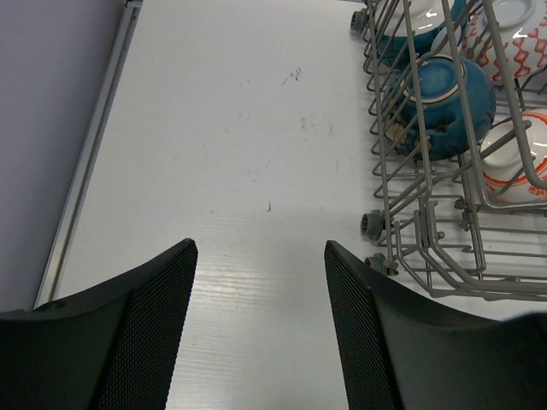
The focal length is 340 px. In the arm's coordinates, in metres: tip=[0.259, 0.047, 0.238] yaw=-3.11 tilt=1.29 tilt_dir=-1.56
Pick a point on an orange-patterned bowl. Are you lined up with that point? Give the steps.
Orange-patterned bowl: at (502, 164)
Spot straight below the gripper: (249, 307)
Error right in the picture ≈ 0.261 m
Error up in the picture ≈ 0.141 m
Picture right, in the arm's axes = (cos(yaw), sin(yaw)) = (cos(-3.11), sin(-3.11)) = (-1.000, -0.032)
Picture up, in the arm's axes = (-sin(yaw), cos(yaw)) = (0.032, -1.000)
Move = error right * picture right + error up * picture up = 0.261 * (-1.000, -0.032) + 0.141 * (0.032, -1.000) = (-0.256, -0.149) m
Target = tip + move = (0.259, 0.047) + (-0.256, -0.149) = (0.003, -0.102) m
Distance to move = sqrt((-0.256)^2 + (-0.149)^2) = 0.296 m
Lined up (within 0.02 m)? 0.296 >= 0.02, so no
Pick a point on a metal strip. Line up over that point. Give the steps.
Metal strip: at (86, 161)
Spot straight below the gripper: (249, 307)
Error right in the picture ≈ -0.218 m
Error up in the picture ≈ 0.177 m
Picture right, in the arm's axes = (cos(yaw), sin(yaw)) = (cos(-3.11), sin(-3.11)) = (-1.000, -0.032)
Picture up, in the arm's axes = (-sin(yaw), cos(yaw)) = (0.032, -1.000)
Move = error right * picture right + error up * picture up = -0.218 * (-1.000, -0.032) + 0.177 * (0.032, -1.000) = (0.224, -0.170) m
Target = tip + move = (0.259, 0.047) + (0.224, -0.170) = (0.483, -0.123) m
Distance to move = sqrt(0.224^2 + (-0.170)^2) = 0.281 m
Lined up to begin with (within 0.02 m)? 0.281 >= 0.02, so no
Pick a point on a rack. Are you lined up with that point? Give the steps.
Rack: at (462, 230)
Spot straight below the gripper: (249, 307)
Error right in the picture ≈ 0.257 m
Error up in the picture ≈ 0.095 m
Picture right, in the arm's axes = (cos(yaw), sin(yaw)) = (cos(-3.11), sin(-3.11)) = (-1.000, -0.032)
Picture up, in the arm's axes = (-sin(yaw), cos(yaw)) = (0.032, -1.000)
Move = error right * picture right + error up * picture up = 0.257 * (-1.000, -0.032) + 0.095 * (0.032, -1.000) = (-0.254, -0.103) m
Target = tip + move = (0.259, 0.047) + (-0.254, -0.103) = (0.005, -0.056) m
Distance to move = sqrt((-0.254)^2 + (-0.103)^2) = 0.274 m
Lined up (within 0.02 m)? 0.274 >= 0.02, so no
